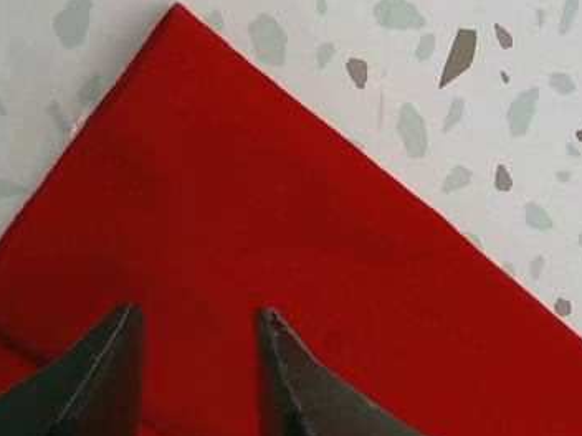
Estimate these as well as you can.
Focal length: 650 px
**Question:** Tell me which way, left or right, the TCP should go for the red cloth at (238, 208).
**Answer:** right

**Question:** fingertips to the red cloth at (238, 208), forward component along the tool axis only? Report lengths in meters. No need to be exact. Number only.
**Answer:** 0.06

